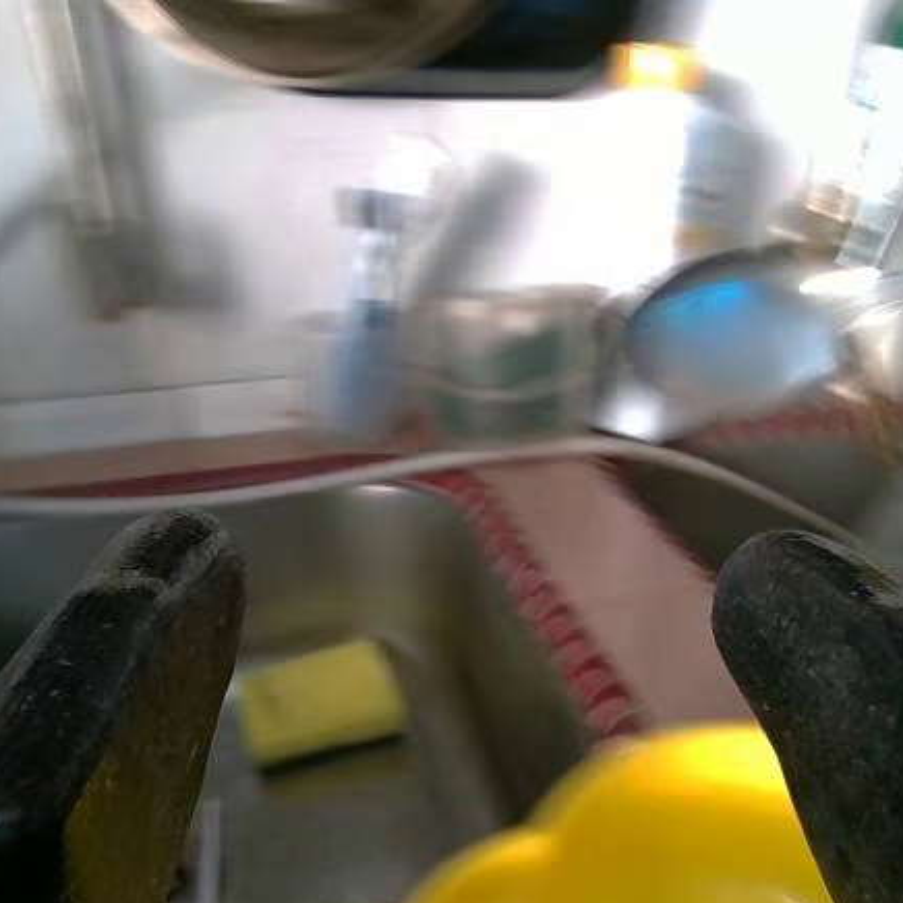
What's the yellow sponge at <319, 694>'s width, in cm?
9.7 cm
